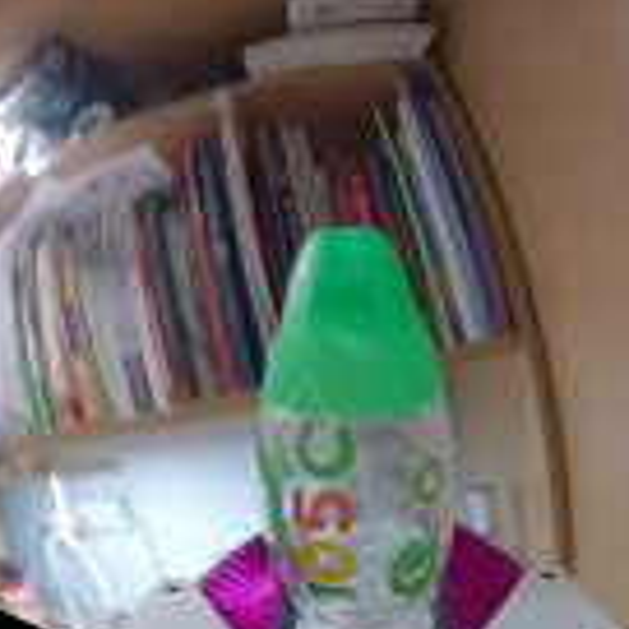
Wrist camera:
> Estimate the distance between the camera and point column 219, row 108.
[a] 10 centimeters
[b] 75 centimeters
[c] 20 centimeters
[d] 39 centimeters
d
> What's the camera's distance to point column 30, row 469?
[a] 28 centimeters
[b] 40 centimeters
b
> Tell me the distance between the camera and point column 168, row 464.
[a] 70 centimeters
[b] 127 centimeters
a
> When you look at this photo, can you tell me which of the two, point column 603, row 552 or point column 187, row 469, is positioned farther away from the camera that took it?
[a] point column 603, row 552
[b] point column 187, row 469
b
> how far is it point column 603, row 552 to point column 30, row 469
[a] 246 centimeters
[b] 127 centimeters
[c] 66 centimeters
c
> Point column 94, row 492 nearer to the lens than point column 104, row 381?
[a] Yes
[b] No
b
